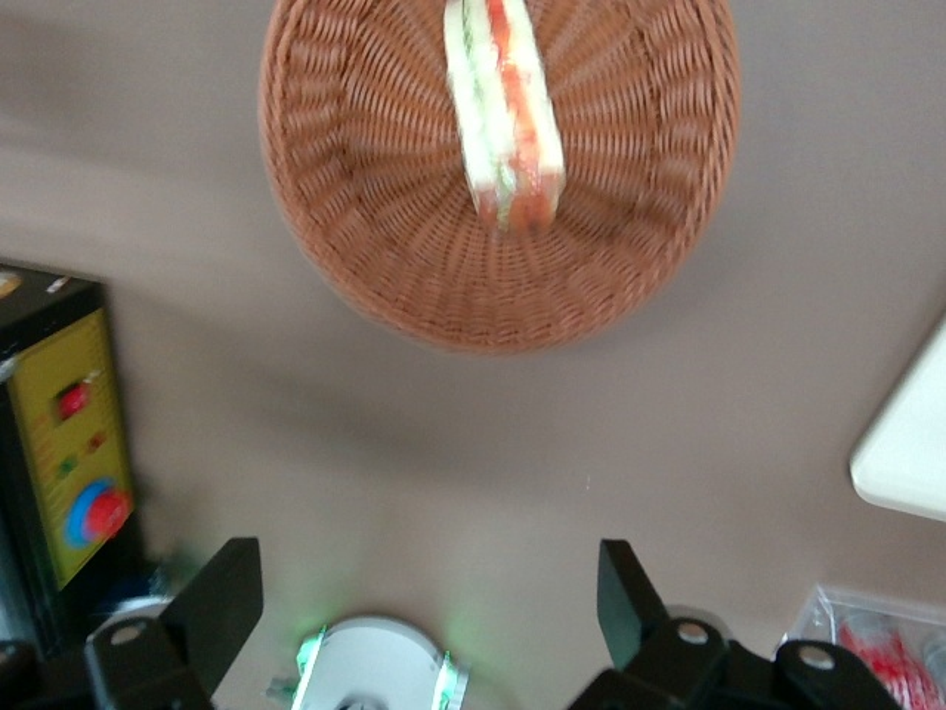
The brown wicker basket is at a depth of 396 mm.
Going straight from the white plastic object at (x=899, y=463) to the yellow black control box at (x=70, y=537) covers 718 mm.
